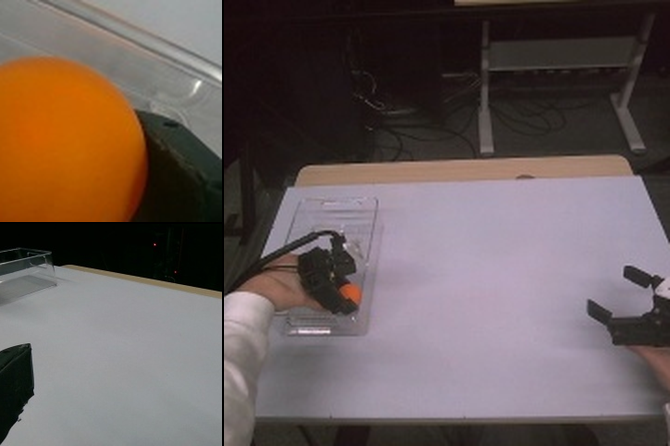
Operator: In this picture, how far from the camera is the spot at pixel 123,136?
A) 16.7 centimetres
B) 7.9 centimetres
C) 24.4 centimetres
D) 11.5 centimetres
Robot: B
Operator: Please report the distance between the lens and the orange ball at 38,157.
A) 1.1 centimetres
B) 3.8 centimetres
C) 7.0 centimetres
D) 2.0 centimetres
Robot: C
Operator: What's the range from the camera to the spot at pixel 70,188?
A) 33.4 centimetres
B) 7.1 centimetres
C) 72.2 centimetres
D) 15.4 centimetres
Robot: B
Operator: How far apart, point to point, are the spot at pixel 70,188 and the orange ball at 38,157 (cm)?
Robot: 0.7 centimetres
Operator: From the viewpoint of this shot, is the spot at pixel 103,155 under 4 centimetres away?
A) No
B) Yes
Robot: A
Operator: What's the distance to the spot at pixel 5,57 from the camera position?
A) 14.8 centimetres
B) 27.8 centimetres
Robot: A
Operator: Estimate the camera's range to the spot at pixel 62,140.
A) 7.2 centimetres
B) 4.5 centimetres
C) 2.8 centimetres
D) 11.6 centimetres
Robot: A
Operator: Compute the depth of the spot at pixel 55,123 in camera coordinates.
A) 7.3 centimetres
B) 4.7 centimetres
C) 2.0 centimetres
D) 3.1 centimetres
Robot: A
